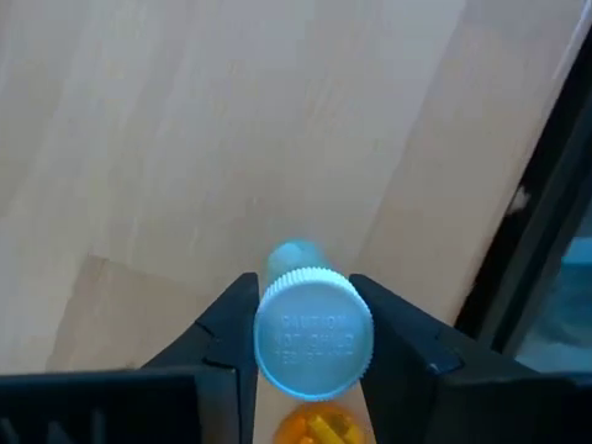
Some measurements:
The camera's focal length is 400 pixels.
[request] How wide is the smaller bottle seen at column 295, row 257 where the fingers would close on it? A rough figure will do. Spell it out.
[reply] twenty-four millimetres
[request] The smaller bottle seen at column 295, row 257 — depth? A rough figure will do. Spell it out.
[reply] one hundred forty-one millimetres
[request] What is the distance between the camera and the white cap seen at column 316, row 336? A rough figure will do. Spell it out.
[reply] eighty-one millimetres
